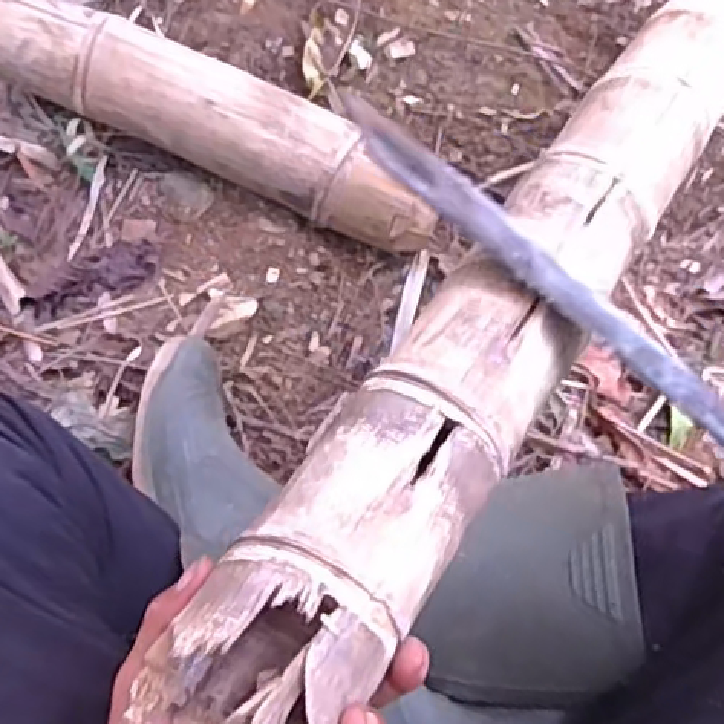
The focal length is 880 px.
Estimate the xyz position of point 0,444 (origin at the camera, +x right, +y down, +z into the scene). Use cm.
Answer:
(-19.0, 4.3, 46.7)

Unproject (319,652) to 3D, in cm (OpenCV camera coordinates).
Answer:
(-1.5, 10.4, 31.8)

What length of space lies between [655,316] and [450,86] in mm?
270

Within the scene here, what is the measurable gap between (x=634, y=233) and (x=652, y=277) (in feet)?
0.926

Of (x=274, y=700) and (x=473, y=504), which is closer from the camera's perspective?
(x=274, y=700)

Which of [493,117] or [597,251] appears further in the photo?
[493,117]

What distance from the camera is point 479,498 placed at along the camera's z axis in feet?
1.268

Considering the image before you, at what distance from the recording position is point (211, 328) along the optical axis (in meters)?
0.721

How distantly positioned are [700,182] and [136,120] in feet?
1.617

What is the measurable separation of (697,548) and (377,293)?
0.336m

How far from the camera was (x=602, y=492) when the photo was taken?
0.561 metres

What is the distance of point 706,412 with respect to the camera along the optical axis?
0.407 meters

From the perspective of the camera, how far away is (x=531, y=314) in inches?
16.85

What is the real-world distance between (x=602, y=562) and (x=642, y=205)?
20.8 cm

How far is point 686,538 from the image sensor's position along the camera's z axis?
1.671 feet

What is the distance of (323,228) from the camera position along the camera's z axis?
76.3cm

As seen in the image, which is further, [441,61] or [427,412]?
[441,61]

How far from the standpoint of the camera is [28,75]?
736 millimetres

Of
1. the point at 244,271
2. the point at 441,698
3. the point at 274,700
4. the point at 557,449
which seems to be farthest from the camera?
the point at 244,271

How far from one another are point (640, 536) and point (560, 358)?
151 mm

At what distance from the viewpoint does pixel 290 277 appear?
0.744 meters

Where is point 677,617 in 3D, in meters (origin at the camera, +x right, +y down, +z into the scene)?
(0.178, 0.144, 0.500)

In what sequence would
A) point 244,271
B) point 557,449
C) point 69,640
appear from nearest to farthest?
point 69,640, point 557,449, point 244,271
